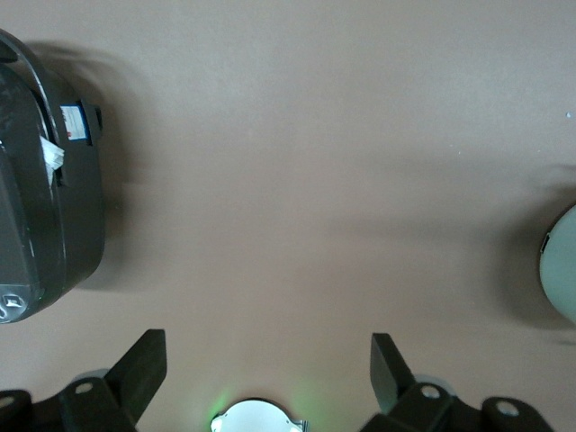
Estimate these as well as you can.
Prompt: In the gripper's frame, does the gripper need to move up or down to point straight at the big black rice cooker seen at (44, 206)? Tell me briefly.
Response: Move the gripper up.

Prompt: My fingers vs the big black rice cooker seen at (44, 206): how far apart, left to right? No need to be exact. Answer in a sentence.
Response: Measured sideways from the fingers, the position of the big black rice cooker seen at (44, 206) is 30 centimetres left.

